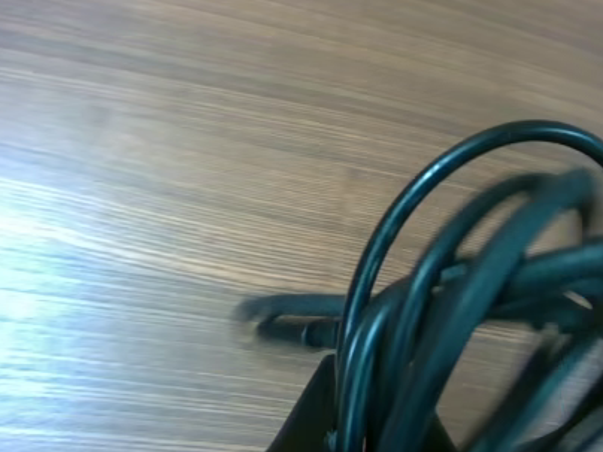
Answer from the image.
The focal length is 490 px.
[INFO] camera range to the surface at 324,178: 33.7 centimetres
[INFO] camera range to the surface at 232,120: 34.5 centimetres
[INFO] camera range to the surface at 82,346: 28.1 centimetres
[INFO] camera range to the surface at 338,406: 7.3 centimetres
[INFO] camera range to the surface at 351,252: 32.0 centimetres
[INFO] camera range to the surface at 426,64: 38.6 centimetres
